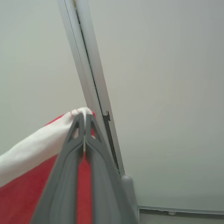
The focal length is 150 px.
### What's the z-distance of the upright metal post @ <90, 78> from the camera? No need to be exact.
About 46 cm.

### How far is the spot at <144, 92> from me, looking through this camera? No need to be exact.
About 47 cm.

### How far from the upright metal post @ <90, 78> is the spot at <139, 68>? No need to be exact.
About 14 cm.

